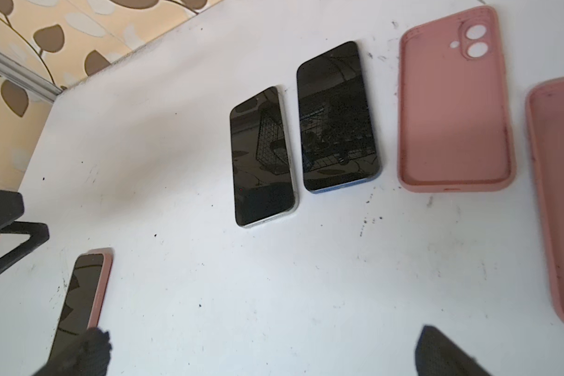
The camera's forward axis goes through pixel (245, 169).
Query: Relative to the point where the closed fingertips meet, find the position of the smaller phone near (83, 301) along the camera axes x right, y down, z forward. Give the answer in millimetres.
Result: -226, 110, 305
